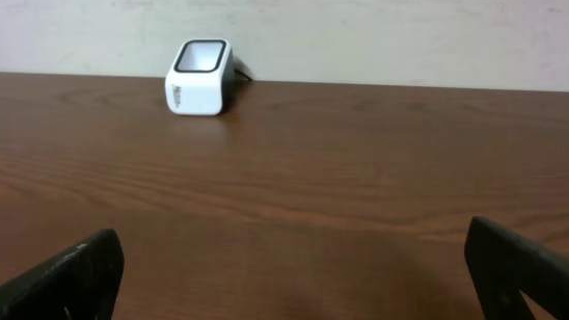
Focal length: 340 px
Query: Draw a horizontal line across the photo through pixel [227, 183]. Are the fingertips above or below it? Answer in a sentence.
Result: The fingertips appear below pixel [227, 183] in the photo.
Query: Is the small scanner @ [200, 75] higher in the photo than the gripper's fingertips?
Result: Yes.
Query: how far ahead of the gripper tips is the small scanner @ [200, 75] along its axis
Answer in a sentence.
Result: The along-axis distance from the fingertips to the small scanner @ [200, 75] works out to 40.5 centimetres.
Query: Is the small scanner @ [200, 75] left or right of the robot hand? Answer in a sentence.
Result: With respect to the fingers, the small scanner @ [200, 75] is located on the left.
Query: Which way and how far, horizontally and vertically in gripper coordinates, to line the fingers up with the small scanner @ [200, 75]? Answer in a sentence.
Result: Aligning the claw with the small scanner @ [200, 75] in the end effector's frame takes 12.7 centimetres left and 5.7 centimetres down.
